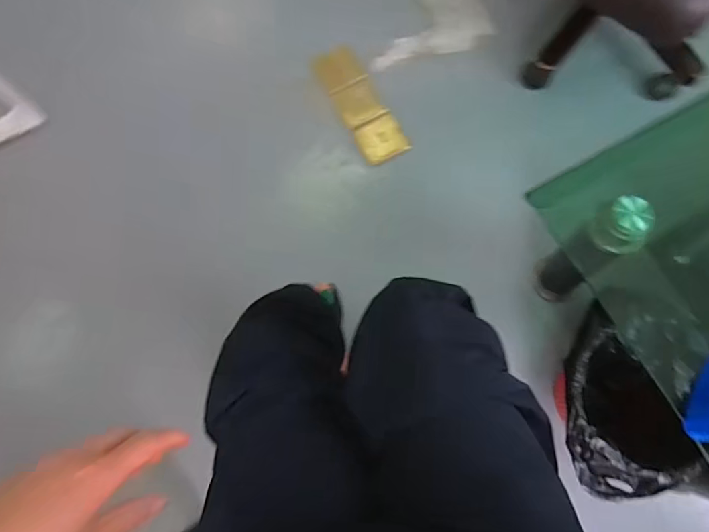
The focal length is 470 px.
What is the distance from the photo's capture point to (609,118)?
45.74 inches

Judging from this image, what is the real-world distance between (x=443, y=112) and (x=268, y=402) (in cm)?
93.3

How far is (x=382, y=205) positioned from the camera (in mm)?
1240

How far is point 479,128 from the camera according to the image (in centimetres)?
122.8

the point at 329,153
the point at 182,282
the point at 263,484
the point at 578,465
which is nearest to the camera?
the point at 263,484

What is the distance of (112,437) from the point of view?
34.8 cm

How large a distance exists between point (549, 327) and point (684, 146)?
1.668ft

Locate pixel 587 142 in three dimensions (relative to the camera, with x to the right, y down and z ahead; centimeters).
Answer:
(60.2, -31.9, 117.1)

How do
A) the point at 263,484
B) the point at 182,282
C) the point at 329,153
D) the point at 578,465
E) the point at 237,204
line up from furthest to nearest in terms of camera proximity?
the point at 329,153 → the point at 237,204 → the point at 182,282 → the point at 578,465 → the point at 263,484

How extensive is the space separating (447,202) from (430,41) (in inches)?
17.16

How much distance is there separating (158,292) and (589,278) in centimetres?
80.3

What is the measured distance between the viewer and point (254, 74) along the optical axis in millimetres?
1114

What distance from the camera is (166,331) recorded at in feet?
3.052

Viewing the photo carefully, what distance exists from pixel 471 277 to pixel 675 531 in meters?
0.723

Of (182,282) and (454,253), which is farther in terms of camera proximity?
(454,253)

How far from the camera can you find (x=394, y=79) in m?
1.203

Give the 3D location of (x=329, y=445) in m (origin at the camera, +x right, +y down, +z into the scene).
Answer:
(-0.027, 0.205, 0.534)

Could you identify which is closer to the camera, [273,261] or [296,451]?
[296,451]

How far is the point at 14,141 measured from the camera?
4.333ft

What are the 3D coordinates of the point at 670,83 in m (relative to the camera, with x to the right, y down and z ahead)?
(0.814, -0.472, 1.149)

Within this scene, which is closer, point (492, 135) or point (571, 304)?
point (571, 304)

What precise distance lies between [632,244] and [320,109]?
0.773m

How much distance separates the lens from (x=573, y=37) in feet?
3.610
